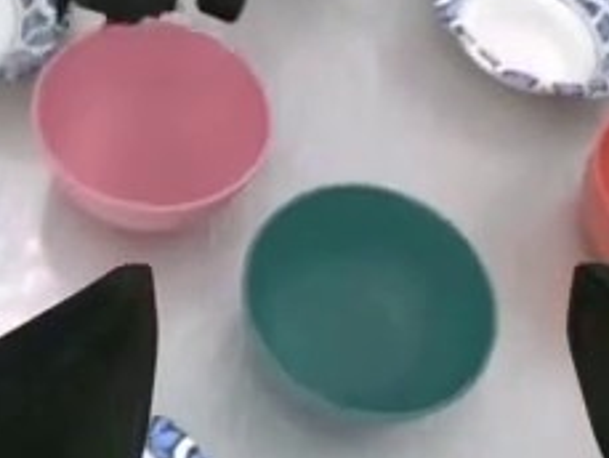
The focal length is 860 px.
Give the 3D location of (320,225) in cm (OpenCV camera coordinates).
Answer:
(0.9, -0.3, 55.4)

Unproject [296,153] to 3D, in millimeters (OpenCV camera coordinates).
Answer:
(-7, -58, 649)

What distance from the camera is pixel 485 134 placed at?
70.6 cm

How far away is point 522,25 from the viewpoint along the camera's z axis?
2.575ft

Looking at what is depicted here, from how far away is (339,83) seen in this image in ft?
2.294

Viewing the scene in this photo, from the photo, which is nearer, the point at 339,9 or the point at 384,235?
the point at 384,235

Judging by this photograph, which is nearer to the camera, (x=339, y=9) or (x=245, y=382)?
(x=245, y=382)

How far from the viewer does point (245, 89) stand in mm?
580

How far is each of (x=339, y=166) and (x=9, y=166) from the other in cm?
23.8

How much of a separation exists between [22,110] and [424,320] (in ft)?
1.043

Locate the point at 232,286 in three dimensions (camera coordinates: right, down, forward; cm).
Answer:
(-4.8, 3.7, 57.5)

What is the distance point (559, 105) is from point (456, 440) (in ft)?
1.087

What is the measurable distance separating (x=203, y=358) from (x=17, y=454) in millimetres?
483

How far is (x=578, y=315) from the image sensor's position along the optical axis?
0.354ft

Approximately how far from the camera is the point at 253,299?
1.682 feet

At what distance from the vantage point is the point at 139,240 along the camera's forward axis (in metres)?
0.577

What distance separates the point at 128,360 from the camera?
0.311ft

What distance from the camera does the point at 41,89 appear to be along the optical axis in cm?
53.1

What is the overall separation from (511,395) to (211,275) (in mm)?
214

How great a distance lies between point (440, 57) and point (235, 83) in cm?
23.5
